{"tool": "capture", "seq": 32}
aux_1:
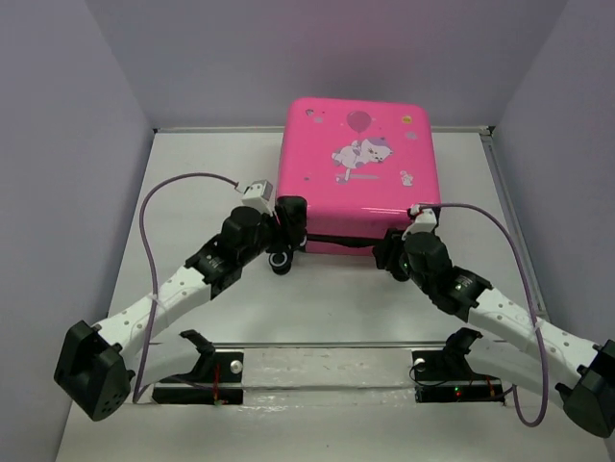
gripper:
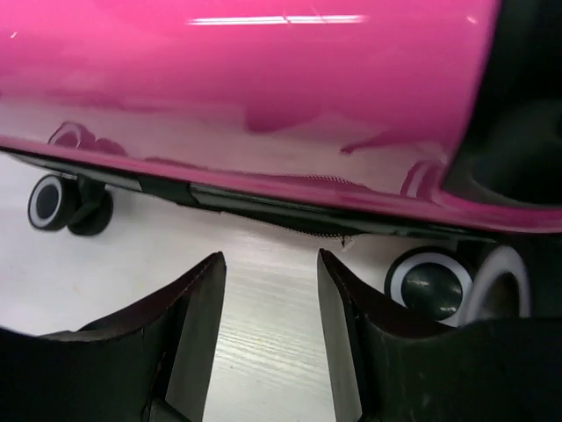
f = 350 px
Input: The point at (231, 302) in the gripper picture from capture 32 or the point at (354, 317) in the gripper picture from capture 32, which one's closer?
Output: point at (354, 317) in the gripper picture from capture 32
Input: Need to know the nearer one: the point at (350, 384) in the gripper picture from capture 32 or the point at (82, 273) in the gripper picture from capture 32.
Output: point at (350, 384) in the gripper picture from capture 32
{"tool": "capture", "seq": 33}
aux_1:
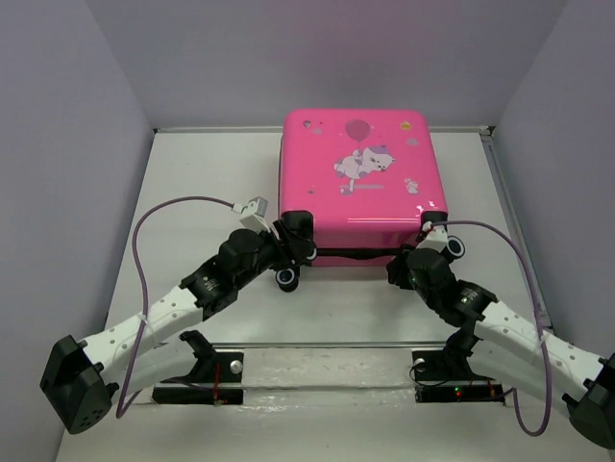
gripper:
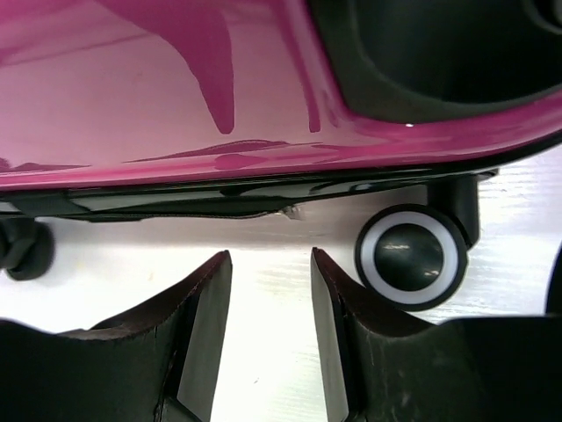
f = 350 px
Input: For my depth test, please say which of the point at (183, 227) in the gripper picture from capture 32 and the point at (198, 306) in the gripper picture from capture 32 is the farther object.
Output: point at (183, 227) in the gripper picture from capture 32
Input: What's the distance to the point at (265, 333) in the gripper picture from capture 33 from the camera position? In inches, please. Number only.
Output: 9.6
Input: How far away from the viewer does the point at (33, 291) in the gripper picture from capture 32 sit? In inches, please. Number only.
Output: 14.3
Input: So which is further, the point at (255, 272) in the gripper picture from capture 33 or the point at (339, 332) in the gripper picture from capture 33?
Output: point at (255, 272) in the gripper picture from capture 33
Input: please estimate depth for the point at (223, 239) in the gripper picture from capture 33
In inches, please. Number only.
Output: 10.2
